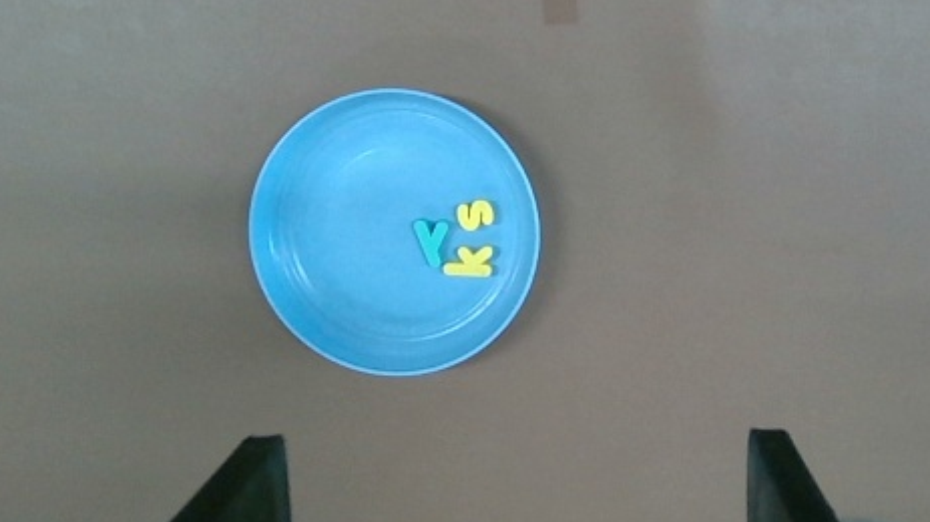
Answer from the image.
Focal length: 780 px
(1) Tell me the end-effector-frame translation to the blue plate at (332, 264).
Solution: left: 6.3 in; down: 2.0 in; forward: 15.1 in
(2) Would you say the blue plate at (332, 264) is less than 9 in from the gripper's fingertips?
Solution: no
